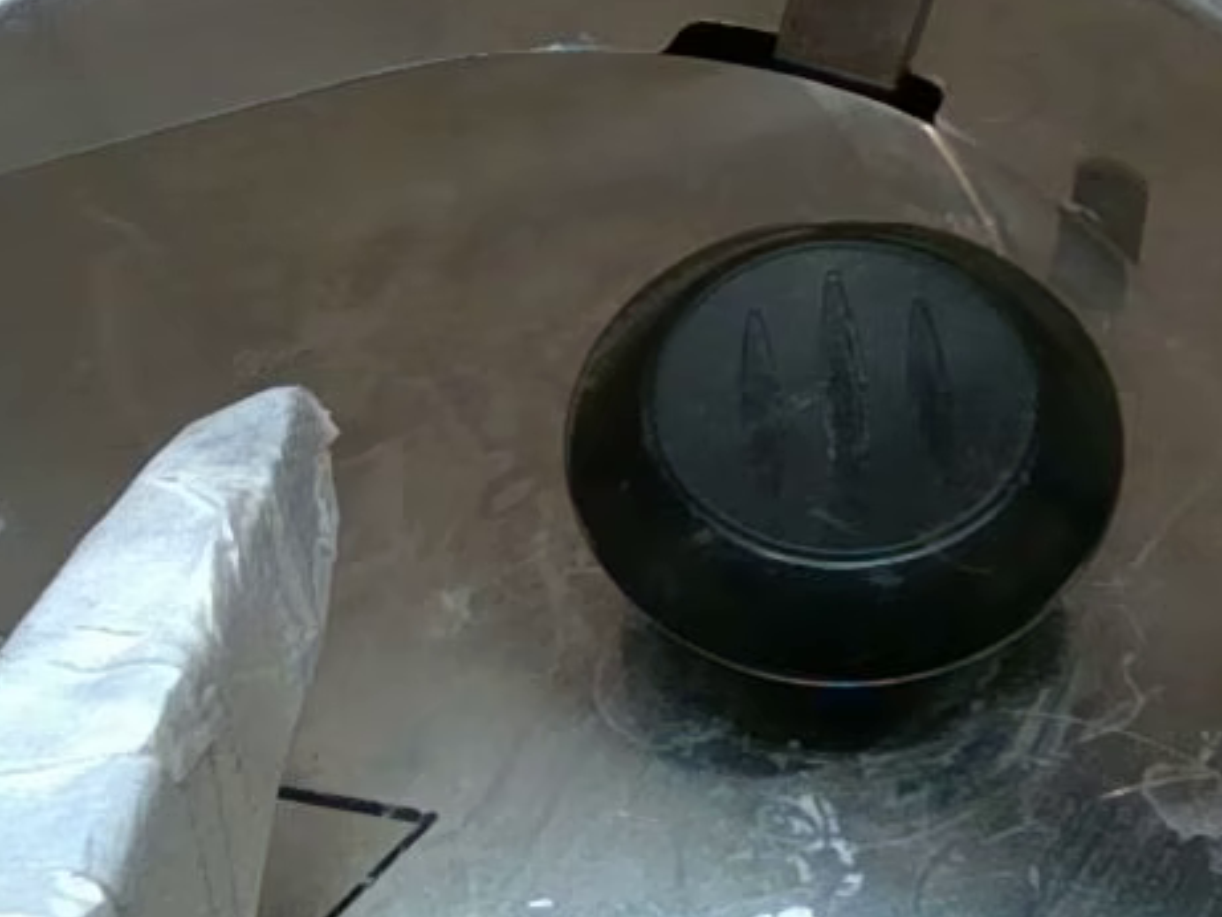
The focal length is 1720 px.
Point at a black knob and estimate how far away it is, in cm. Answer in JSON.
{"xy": [844, 414], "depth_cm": 13.5}
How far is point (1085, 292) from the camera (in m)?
0.170
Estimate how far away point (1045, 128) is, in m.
0.181
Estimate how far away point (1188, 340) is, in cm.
16.7
